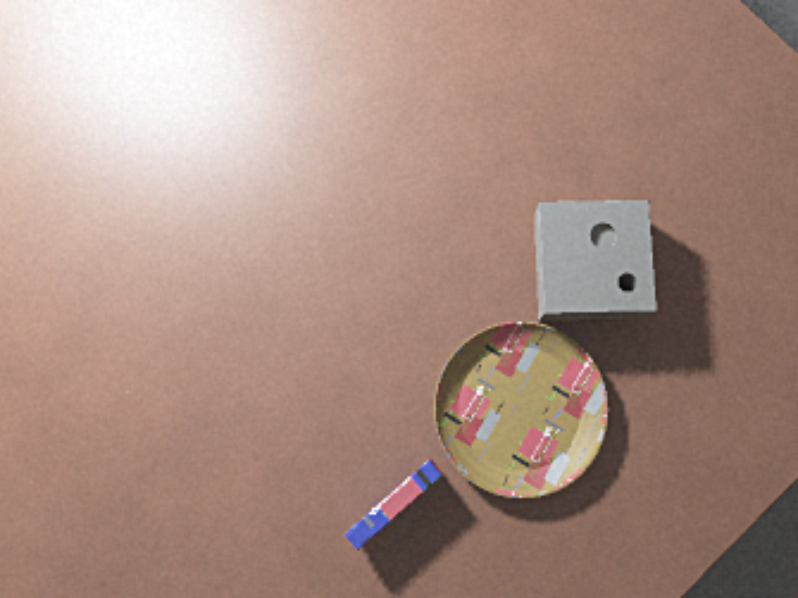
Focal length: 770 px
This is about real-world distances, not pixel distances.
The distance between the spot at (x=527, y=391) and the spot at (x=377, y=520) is 16.2 centimetres.
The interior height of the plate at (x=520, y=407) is 1.4 centimetres.
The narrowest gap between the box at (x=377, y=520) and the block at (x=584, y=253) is 14.9 centimetres.
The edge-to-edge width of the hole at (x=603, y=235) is 2.2 centimetres.
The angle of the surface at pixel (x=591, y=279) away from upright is 90 deg.
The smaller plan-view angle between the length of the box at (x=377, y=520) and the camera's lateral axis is 40 deg.
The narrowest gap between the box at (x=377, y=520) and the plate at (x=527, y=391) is 1.2 centimetres.
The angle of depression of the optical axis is 80 deg.
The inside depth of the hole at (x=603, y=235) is 0.6 centimetres.
